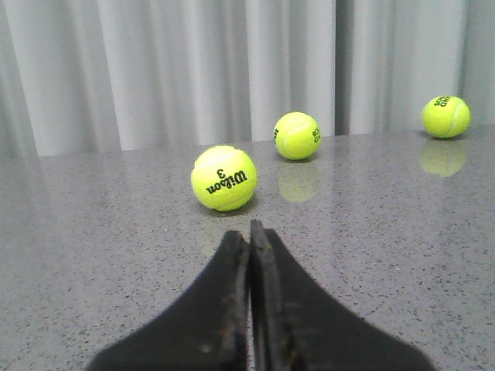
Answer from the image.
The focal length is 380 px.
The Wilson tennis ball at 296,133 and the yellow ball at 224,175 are 18.4 cm apart.
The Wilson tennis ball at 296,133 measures 6.5 cm across.
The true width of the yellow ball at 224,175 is 6.3 cm.
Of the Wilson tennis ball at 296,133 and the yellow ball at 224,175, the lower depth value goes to the yellow ball.
